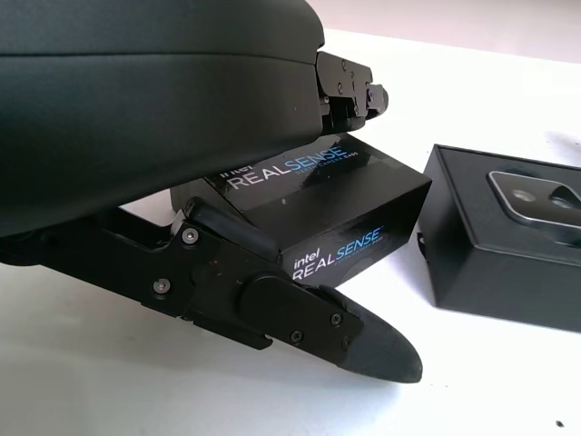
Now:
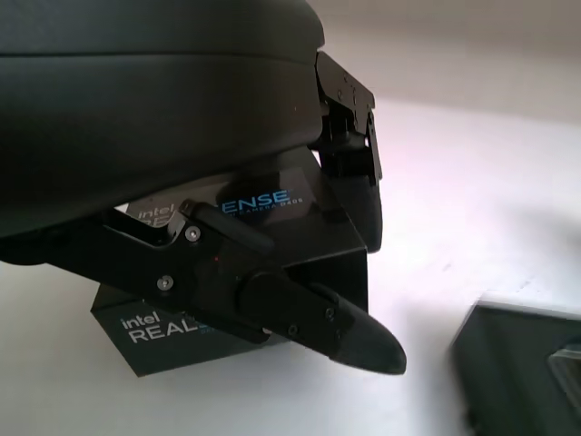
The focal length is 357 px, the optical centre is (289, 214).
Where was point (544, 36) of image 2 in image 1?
out of view
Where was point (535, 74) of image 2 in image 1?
out of view
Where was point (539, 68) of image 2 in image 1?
out of view
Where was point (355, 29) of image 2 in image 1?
out of view
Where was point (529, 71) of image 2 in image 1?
out of view
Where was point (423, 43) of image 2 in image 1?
out of view
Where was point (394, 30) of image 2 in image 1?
out of view
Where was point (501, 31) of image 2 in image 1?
out of view
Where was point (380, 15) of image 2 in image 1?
out of view
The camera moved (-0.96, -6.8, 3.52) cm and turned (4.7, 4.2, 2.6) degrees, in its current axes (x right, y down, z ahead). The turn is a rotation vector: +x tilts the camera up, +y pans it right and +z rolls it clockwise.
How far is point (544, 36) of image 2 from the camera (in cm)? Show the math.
Match in image 1: out of view, so can't triangulate
Estimated depth ~ 38.7 cm
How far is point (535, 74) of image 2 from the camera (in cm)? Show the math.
Match in image 1: out of view, so can't triangulate
Estimated depth ~ 40.5 cm
